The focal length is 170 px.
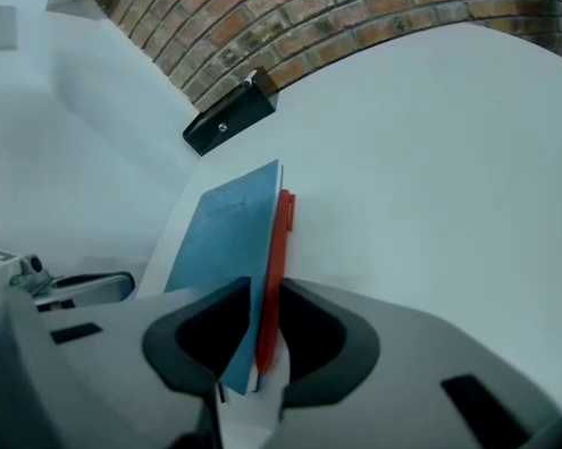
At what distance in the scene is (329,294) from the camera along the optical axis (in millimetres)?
90

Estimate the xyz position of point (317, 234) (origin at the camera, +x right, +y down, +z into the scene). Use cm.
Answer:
(2.8, 0.8, 13.2)

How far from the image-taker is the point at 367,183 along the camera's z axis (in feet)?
0.421

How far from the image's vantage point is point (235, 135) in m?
0.352

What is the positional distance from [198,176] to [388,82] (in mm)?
395

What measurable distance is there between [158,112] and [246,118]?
24.6 cm

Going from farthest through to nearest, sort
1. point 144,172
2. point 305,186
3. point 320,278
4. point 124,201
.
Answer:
point 144,172 → point 124,201 → point 305,186 → point 320,278

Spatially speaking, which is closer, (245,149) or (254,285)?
(254,285)

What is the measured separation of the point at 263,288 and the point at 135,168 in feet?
1.187

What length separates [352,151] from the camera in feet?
0.495

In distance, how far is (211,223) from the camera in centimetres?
18.7

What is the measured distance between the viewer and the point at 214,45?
26.6 cm

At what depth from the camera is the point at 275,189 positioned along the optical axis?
157mm

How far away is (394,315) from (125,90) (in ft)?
1.861

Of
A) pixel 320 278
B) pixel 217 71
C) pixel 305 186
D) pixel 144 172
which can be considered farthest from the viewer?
pixel 217 71

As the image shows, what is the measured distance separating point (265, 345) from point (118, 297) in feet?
0.462

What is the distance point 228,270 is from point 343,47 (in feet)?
1.671

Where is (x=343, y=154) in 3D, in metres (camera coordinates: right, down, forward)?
(0.063, -0.067, 0.156)

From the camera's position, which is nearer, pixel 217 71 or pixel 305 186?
pixel 305 186

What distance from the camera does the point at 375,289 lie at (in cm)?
9.5

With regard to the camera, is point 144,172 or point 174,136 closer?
point 144,172

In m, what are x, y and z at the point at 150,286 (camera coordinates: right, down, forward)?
(-0.204, 0.107, 0.228)

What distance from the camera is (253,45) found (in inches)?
10.83
